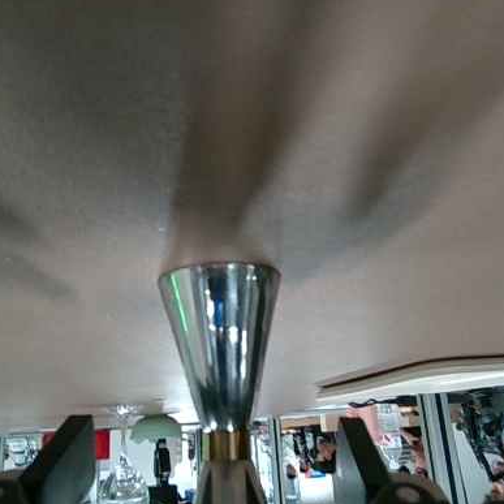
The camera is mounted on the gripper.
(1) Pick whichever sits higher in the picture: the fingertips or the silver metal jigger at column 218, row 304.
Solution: The silver metal jigger at column 218, row 304.
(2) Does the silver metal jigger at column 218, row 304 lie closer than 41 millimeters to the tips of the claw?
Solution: No.
